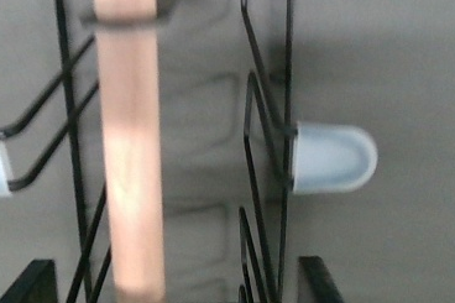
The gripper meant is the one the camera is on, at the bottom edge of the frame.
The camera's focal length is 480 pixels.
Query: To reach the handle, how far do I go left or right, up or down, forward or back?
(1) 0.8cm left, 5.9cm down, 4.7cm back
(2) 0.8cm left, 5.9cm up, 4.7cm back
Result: 2
